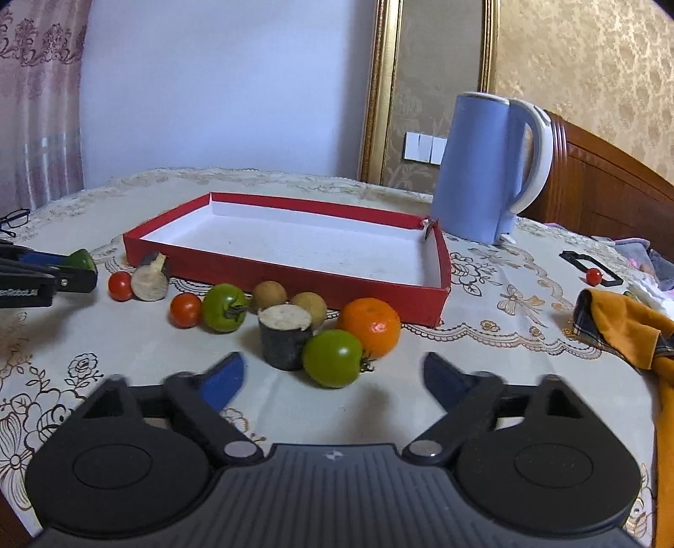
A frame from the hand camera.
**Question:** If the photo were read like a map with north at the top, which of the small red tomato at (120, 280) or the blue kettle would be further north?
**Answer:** the blue kettle

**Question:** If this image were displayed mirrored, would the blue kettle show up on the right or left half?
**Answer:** left

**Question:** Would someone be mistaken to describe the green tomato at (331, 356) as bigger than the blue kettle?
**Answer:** yes

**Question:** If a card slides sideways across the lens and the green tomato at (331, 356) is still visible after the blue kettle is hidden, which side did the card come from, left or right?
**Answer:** right

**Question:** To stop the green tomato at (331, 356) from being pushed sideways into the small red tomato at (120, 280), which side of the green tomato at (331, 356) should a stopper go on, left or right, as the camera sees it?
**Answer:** left

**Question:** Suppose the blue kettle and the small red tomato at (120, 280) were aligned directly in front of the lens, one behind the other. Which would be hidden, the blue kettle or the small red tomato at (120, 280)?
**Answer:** the blue kettle

